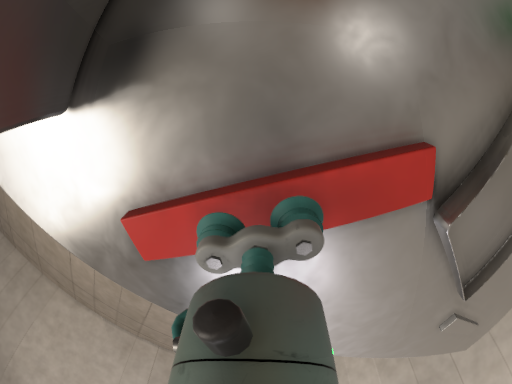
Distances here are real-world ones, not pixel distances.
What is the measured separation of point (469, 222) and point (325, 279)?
20.9cm

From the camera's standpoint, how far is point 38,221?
0.201m

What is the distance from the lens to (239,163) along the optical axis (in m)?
0.163

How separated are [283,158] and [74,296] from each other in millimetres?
3017

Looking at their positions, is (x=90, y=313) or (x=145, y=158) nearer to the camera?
(x=145, y=158)

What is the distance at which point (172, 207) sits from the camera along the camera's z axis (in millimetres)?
161

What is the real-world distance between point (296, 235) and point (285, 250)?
1.1cm

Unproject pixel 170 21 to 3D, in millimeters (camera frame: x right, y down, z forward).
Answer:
(-62, -124, 116)

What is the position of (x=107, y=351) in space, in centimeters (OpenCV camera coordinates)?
(-167.5, 180.0, 157.1)

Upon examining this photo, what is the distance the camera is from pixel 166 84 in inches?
5.40

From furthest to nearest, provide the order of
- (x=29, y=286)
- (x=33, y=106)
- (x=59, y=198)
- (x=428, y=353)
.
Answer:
(x=29, y=286) > (x=428, y=353) > (x=59, y=198) > (x=33, y=106)

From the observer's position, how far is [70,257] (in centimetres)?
144.2

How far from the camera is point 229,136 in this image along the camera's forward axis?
154 millimetres

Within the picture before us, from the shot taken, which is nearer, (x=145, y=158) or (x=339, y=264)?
(x=145, y=158)

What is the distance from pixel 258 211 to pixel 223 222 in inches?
1.53

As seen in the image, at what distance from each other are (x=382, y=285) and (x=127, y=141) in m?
0.317

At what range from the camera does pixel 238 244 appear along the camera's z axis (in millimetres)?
107

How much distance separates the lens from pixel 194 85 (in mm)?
138

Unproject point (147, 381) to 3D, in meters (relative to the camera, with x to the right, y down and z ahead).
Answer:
(-1.214, 2.120, 1.554)

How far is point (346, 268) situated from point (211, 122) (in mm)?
193

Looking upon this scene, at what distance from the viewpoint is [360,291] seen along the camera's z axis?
227 millimetres

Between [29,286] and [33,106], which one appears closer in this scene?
[33,106]

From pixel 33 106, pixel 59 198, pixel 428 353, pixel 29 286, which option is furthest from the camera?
pixel 29 286
